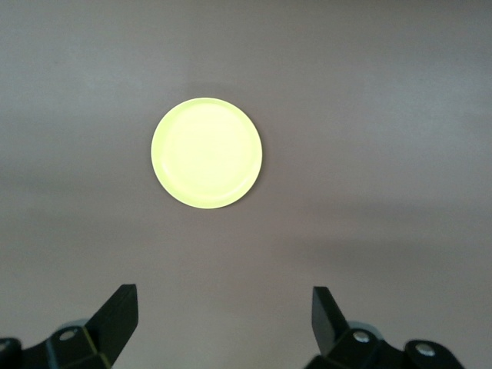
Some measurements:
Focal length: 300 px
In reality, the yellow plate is 18.6 cm wide.
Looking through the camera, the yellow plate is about 50.9 cm away.
